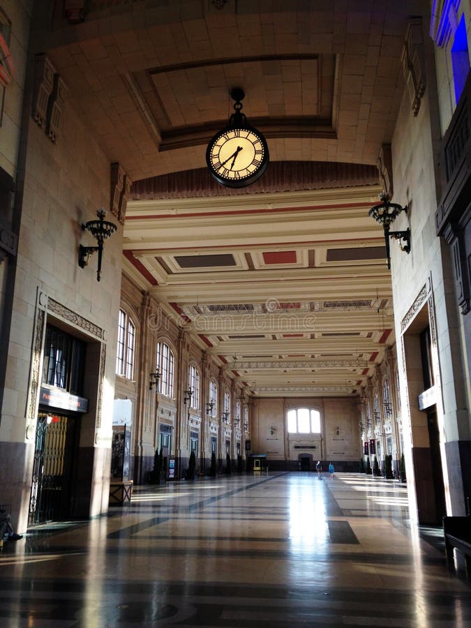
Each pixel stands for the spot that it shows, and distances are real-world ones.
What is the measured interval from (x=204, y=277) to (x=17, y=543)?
1312 centimetres

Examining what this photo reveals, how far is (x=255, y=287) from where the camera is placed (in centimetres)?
1881

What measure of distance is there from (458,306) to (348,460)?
4090 cm

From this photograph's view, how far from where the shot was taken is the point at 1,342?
601cm

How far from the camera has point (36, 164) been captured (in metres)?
6.92

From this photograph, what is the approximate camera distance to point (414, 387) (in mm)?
8125

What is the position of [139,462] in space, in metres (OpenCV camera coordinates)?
(-3.36, 5.22, 17.88)

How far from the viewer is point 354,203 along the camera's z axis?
12.6 metres

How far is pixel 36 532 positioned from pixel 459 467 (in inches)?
208

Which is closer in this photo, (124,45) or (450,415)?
(450,415)

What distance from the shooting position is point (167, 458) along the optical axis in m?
21.1

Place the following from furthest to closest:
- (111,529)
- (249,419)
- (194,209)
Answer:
(249,419), (194,209), (111,529)

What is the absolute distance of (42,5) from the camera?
23.8 ft

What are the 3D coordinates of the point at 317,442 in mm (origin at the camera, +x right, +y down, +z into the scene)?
(7174, 11218, 44250)

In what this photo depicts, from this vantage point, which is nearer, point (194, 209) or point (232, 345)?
point (194, 209)

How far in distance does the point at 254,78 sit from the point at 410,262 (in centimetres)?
376

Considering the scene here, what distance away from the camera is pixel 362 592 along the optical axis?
381 cm

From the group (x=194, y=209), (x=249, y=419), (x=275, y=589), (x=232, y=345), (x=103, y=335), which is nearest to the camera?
(x=275, y=589)

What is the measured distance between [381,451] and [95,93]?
28.6 m

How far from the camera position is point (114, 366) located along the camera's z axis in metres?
9.41

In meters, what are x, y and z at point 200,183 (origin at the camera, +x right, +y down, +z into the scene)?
(-0.75, -2.80, 10.88)

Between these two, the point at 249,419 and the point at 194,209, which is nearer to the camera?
the point at 194,209

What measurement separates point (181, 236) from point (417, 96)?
9.01 m
